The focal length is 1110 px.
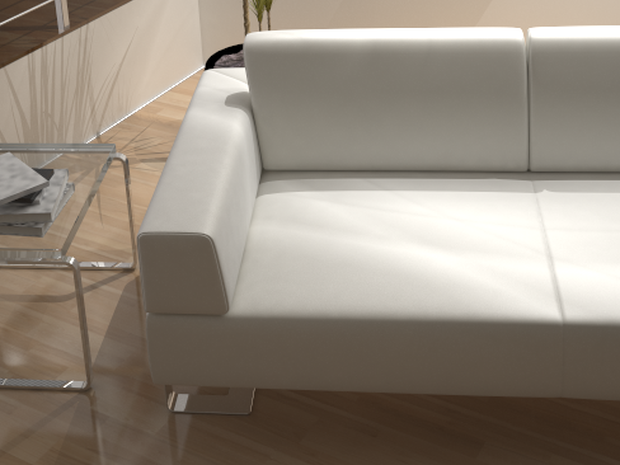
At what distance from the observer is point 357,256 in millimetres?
2630

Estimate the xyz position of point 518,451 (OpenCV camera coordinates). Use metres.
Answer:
(0.46, 0.47, 2.69)

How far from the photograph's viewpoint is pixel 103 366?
2.97 m

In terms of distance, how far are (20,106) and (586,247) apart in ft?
6.42

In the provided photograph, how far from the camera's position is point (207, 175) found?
2595 mm

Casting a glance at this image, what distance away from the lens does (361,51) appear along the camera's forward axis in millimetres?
2866

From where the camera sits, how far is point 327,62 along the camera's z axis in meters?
2.88

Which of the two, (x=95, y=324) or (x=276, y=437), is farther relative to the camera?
(x=95, y=324)

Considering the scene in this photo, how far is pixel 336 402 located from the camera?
9.32 feet

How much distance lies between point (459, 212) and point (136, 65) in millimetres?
1843

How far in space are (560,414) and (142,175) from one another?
1651 mm

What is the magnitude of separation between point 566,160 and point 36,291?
1516 millimetres

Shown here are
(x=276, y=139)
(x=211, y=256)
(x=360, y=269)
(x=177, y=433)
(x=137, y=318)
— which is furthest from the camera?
(x=137, y=318)

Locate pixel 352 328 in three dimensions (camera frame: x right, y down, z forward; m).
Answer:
(0.09, 0.19, 2.48)

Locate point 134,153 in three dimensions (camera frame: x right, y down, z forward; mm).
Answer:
(-623, -273, 3965)

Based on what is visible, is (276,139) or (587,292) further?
(276,139)

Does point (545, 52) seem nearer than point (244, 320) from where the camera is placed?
No

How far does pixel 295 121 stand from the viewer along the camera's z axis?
2.92 meters

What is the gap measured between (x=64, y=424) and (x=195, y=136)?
2.44 feet

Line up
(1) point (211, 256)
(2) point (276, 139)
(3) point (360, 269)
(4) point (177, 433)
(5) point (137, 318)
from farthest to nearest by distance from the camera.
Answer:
(5) point (137, 318)
(2) point (276, 139)
(4) point (177, 433)
(3) point (360, 269)
(1) point (211, 256)

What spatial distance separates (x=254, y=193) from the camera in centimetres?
286

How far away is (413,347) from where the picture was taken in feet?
8.16

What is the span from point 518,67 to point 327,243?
0.68 meters
